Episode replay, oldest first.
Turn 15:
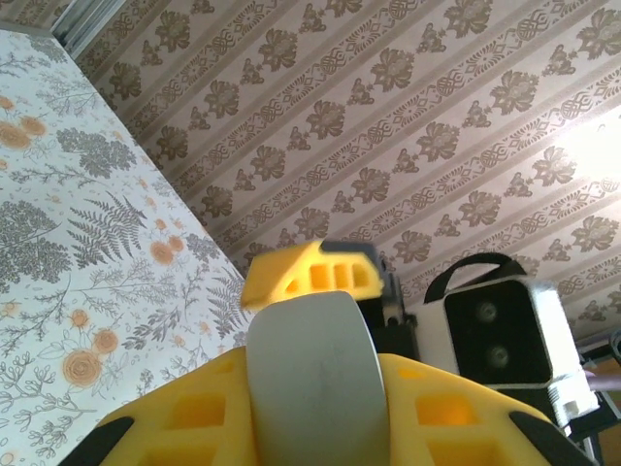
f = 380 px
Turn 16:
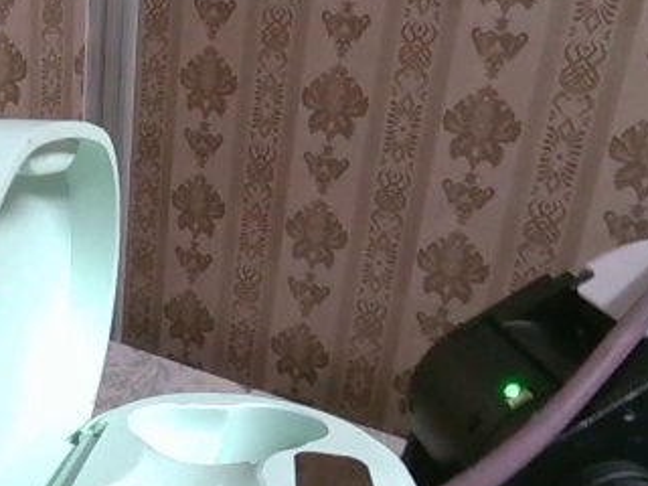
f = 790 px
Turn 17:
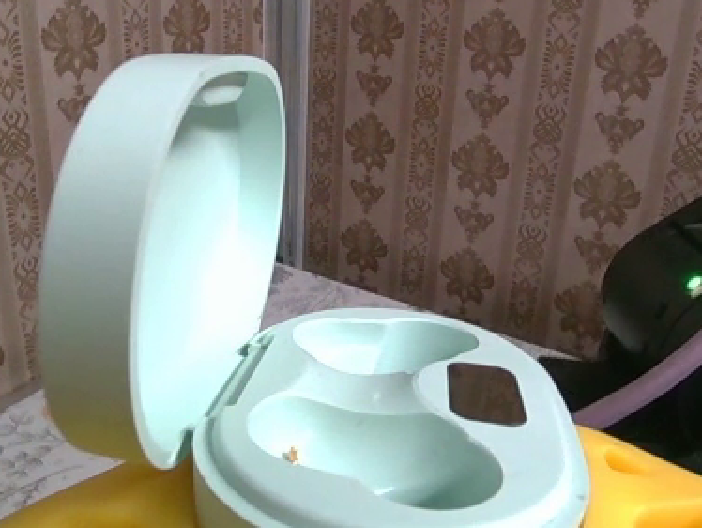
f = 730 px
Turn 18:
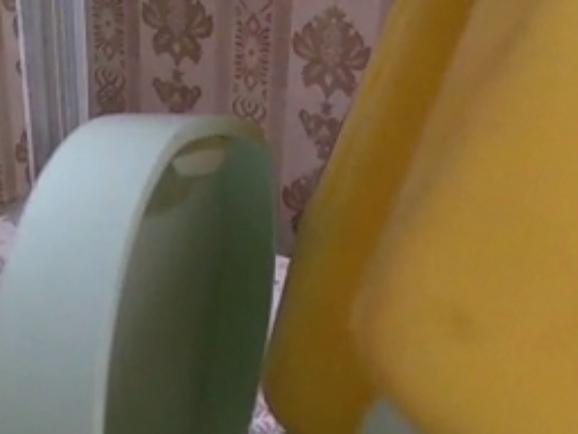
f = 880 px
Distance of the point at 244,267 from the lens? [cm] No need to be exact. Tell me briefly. The point at 244,267 lies at roughly 10cm from the camera.
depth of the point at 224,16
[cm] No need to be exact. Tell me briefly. The point at 224,16 sits 76cm from the camera.
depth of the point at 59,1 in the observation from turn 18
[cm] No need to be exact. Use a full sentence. Relative to the camera, the point at 59,1 in the observation from turn 18 sits at a depth of 80cm.
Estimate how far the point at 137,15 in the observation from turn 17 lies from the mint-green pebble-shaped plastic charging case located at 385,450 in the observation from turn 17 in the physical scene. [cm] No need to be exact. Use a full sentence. The segment joining the mint-green pebble-shaped plastic charging case located at 385,450 in the observation from turn 17 and the point at 137,15 in the observation from turn 17 has a length of 69cm.
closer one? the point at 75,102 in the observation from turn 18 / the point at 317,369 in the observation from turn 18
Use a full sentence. Comparing the point at 75,102 in the observation from turn 18 with the point at 317,369 in the observation from turn 18, the nearer to the camera is the point at 317,369 in the observation from turn 18.
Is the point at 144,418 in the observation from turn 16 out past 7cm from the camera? yes
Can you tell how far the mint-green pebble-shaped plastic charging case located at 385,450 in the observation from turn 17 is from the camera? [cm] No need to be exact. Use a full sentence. Along the camera's viewing axis, the mint-green pebble-shaped plastic charging case located at 385,450 in the observation from turn 17 is 8cm out.
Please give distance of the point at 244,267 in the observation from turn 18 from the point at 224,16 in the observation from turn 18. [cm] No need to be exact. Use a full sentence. The point at 244,267 in the observation from turn 18 and the point at 224,16 in the observation from turn 18 are 68cm apart.
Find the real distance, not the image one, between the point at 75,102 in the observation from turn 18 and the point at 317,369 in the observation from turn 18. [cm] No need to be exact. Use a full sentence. The point at 75,102 in the observation from turn 18 and the point at 317,369 in the observation from turn 18 are 80cm apart.
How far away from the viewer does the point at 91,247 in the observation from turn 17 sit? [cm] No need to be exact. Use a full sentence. The point at 91,247 in the observation from turn 17 lies at roughly 7cm from the camera.
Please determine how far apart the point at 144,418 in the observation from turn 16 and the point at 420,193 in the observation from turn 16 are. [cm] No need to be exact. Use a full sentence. As the crow flies, the point at 144,418 in the observation from turn 16 to the point at 420,193 in the observation from turn 16 is 69cm.
